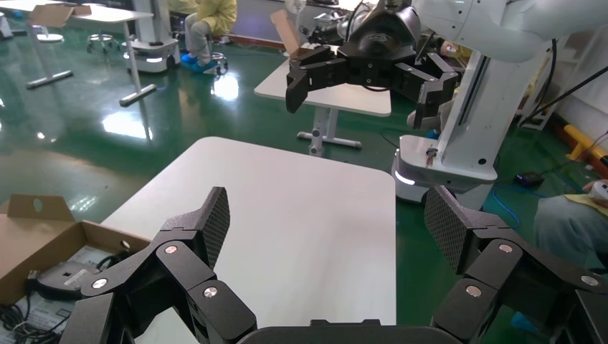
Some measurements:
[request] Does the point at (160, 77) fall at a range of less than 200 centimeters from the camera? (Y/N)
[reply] N
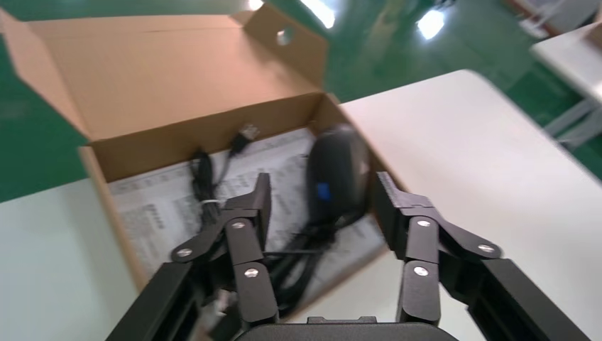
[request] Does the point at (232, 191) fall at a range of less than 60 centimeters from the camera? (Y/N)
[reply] Y
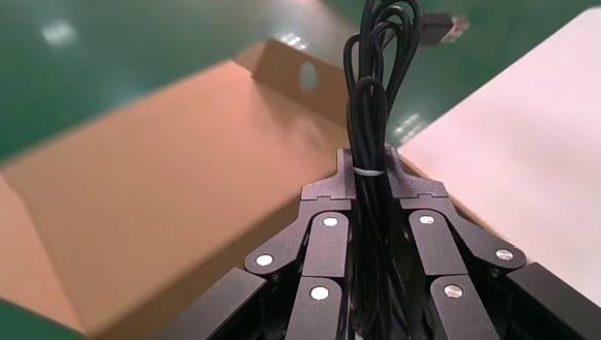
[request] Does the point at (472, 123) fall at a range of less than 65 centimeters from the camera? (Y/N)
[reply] Y
